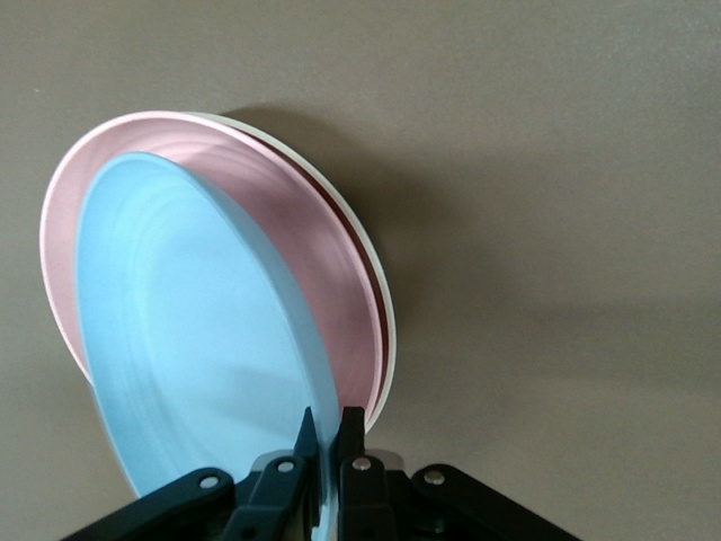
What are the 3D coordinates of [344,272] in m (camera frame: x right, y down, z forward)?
(-0.009, 0.000, 0.194)

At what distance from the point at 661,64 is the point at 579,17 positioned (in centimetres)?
3.2

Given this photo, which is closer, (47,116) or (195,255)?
(195,255)

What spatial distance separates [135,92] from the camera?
22.6cm

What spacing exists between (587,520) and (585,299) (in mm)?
115

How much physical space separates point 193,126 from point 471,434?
7.79 inches

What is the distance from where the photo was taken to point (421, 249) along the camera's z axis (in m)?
0.198

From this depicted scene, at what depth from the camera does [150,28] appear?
212 mm

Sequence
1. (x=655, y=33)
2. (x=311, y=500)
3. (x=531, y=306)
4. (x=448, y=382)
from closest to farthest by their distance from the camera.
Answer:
(x=311, y=500)
(x=655, y=33)
(x=531, y=306)
(x=448, y=382)

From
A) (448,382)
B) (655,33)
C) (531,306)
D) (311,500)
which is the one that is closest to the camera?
(311,500)

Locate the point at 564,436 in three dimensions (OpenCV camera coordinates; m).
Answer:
(0.095, 0.077, 0.203)

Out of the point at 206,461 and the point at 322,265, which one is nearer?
the point at 322,265

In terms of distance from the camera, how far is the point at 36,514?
41.9 centimetres

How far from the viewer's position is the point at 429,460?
0.758ft

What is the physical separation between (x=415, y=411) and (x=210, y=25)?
0.700ft

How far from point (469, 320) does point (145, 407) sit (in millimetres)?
177

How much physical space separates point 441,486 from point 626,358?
0.400 ft

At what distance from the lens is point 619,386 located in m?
0.187

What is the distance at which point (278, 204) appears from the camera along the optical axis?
0.640 feet

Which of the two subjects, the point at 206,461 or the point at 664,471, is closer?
the point at 664,471

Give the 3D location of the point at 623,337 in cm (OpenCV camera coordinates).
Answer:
(10.9, 2.7, 18.1)

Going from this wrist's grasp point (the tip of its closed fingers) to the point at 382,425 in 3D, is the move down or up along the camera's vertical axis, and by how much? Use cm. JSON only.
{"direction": "down", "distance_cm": 2.3}

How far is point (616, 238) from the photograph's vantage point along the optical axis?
17.0cm

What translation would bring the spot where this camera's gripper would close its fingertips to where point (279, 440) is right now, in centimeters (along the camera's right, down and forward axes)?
(-2.7, 1.7, 3.4)

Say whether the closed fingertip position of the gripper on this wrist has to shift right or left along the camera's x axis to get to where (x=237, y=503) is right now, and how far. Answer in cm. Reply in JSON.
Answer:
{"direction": "left", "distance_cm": 2.1}

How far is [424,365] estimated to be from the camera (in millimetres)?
216

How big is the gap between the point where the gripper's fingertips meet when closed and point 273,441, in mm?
52
